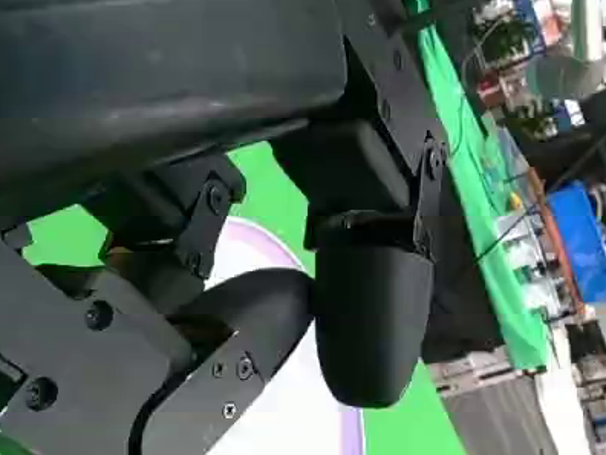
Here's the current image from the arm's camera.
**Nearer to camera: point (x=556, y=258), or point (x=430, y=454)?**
Point (x=430, y=454).

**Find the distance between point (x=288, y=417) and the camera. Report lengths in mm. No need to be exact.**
Approx. 390 millimeters.

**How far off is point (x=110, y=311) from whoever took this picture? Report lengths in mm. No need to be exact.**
Approx. 91 millimeters.

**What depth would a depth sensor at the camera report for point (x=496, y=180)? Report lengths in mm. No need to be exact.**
Approx. 1320 millimeters.

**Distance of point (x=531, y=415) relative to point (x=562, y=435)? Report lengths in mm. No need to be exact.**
Approx. 116 millimeters.

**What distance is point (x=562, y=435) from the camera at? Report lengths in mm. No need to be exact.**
Approx. 1291 millimeters.

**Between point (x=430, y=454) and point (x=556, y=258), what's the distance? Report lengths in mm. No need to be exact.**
Approx. 677 millimeters.

